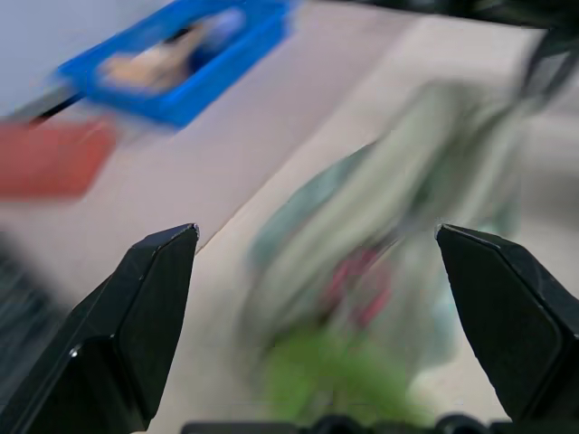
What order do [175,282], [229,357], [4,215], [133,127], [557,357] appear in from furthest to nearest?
[133,127]
[4,215]
[229,357]
[175,282]
[557,357]

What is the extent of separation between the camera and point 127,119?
1.678ft

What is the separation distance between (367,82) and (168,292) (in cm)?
51.4

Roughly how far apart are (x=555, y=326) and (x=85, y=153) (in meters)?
0.474

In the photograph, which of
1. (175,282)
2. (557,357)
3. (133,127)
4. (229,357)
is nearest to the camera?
(557,357)

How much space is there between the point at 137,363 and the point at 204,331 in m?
0.239

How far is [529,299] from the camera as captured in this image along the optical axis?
0.067 meters

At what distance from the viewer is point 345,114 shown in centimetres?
47.5

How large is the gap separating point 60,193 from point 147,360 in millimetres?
419

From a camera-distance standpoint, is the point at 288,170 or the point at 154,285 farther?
the point at 288,170

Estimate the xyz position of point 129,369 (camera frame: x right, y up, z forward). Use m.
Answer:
(-0.028, -0.027, 0.062)

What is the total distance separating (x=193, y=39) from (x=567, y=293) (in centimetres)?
63.5

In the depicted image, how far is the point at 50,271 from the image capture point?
34.8 cm

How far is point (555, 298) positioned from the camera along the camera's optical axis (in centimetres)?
6.4

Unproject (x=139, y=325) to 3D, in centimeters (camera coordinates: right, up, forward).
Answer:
(-2.8, -2.0, 6.6)

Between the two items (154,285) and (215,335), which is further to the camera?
(215,335)

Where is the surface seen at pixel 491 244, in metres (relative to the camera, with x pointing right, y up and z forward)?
(0.046, -0.006, 0.081)

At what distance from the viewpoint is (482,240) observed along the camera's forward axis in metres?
0.084

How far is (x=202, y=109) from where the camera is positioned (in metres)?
0.505

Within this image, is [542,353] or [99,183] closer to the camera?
[542,353]

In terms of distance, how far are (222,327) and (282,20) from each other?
1.772 feet

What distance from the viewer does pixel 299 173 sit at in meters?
0.409

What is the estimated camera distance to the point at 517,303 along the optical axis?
0.230ft
